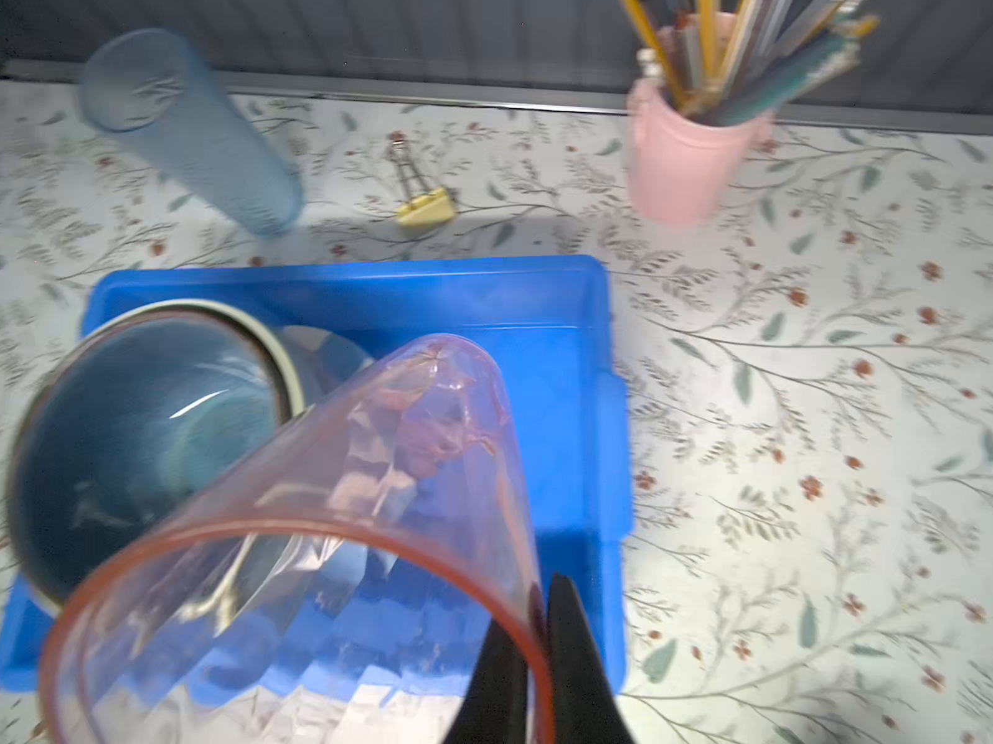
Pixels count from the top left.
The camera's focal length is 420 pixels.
Is a gripper opening of 40 millimetres wide enough to fit around the blue tumbler at (153, 97)? Reply YES or NO.
NO.
Considering only the image's vertical axis, to reach the binder clip, which way does the blue tumbler at (153, 97) need to move?
Down.
Imagine someone sliding the pink tumbler at (688, 157) over to the binder clip. Right or left, in the image?
Left.
